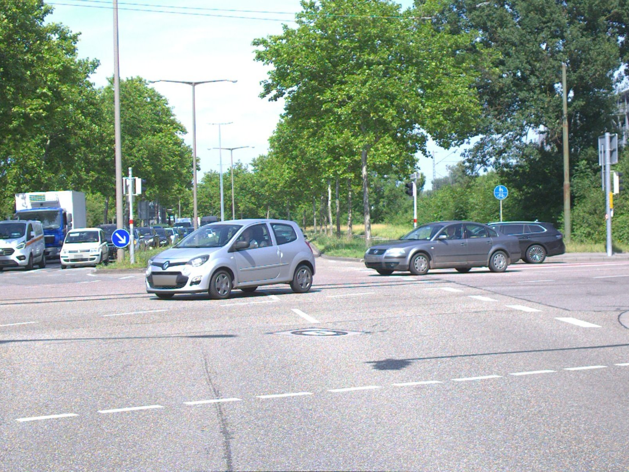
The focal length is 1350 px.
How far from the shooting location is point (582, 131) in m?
68.4

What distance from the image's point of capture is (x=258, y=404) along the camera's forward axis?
35.0 ft

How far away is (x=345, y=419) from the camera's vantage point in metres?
9.95

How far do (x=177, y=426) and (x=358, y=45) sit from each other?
48.9 meters

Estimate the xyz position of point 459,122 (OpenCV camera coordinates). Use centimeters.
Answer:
(619, -481, 5753)

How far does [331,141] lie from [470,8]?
39.0 ft

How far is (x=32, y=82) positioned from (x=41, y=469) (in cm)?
4298

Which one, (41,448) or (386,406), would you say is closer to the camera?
(41,448)

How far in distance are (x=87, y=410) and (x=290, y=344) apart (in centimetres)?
537

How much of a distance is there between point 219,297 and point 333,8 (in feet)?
116

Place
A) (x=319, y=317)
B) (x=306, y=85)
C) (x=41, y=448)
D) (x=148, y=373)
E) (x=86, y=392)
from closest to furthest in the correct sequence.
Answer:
1. (x=41, y=448)
2. (x=86, y=392)
3. (x=148, y=373)
4. (x=319, y=317)
5. (x=306, y=85)

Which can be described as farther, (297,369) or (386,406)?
(297,369)

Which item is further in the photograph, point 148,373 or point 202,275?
point 202,275

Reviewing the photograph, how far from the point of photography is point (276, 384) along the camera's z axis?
38.8 feet

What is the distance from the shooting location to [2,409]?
1048 cm

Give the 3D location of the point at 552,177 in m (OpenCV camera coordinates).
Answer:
(12.00, -2.92, 68.17)

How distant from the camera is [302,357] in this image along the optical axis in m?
14.1

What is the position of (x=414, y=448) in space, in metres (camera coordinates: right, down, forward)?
(0.64, 1.36, 8.69)

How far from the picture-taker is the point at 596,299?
24026 mm

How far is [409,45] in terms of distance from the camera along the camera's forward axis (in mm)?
57114

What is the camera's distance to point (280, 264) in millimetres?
25815

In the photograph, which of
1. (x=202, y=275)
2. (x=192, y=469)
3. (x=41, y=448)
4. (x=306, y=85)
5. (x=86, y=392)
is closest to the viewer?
(x=192, y=469)

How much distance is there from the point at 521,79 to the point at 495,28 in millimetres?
4158
